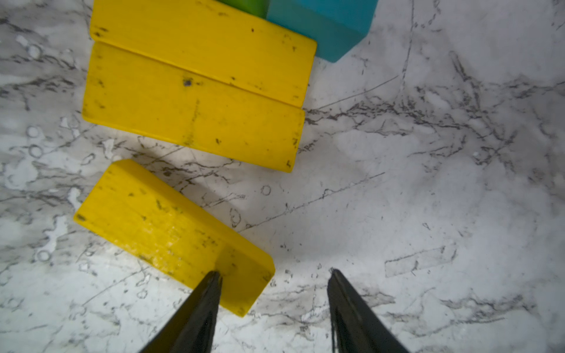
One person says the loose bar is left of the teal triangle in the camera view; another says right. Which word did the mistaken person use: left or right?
Right.
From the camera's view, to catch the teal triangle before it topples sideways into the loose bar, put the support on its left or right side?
Left.
